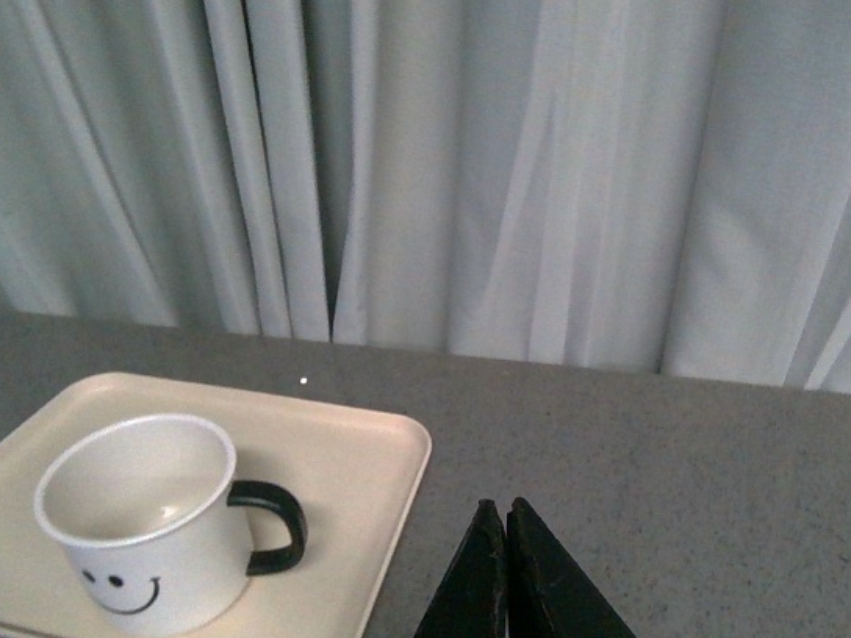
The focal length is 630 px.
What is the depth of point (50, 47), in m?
0.46
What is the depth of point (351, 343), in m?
0.60
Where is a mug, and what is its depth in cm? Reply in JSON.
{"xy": [135, 499], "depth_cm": 36.7}
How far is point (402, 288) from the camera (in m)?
0.56
